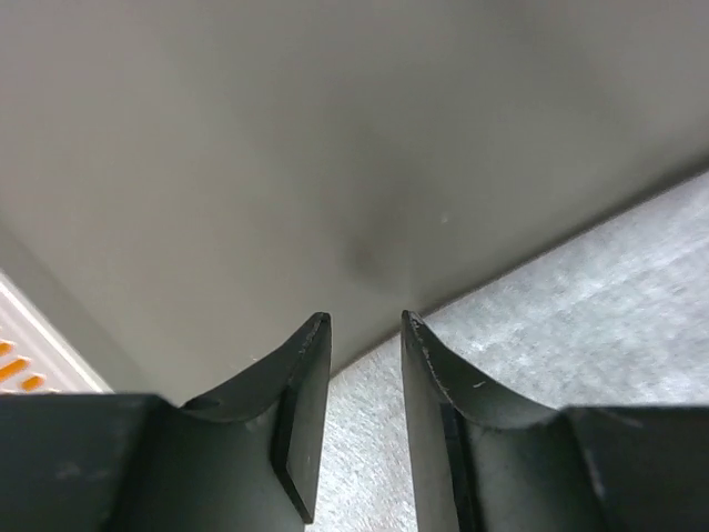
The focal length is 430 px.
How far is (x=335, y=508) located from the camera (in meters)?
0.215

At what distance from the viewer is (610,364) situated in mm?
135

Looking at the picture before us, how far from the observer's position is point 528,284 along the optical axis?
0.444ft

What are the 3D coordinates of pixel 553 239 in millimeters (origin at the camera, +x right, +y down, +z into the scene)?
(60, -8, 130)

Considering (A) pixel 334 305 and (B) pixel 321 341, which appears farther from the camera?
(A) pixel 334 305

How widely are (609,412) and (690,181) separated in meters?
0.109

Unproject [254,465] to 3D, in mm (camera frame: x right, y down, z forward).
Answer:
(-13, 25, 55)

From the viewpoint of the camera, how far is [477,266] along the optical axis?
0.142 metres

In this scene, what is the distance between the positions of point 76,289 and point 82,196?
0.057 metres

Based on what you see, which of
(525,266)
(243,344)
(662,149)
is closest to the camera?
(662,149)

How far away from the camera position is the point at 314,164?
0.151 metres

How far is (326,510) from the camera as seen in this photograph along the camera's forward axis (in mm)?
214

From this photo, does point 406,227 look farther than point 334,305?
No

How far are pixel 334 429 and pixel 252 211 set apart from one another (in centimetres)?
10.0

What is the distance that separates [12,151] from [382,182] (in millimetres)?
187

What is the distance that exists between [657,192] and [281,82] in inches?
4.65

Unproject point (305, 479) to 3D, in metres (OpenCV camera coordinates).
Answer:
(-0.010, 0.043, 0.087)

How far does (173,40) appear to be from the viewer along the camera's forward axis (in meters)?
0.154

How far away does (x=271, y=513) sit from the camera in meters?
0.069

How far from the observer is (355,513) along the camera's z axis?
0.211m

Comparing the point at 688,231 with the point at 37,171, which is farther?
the point at 37,171

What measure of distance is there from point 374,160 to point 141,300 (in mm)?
141

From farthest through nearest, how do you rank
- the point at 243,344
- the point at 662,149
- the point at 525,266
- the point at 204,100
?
1. the point at 243,344
2. the point at 204,100
3. the point at 525,266
4. the point at 662,149
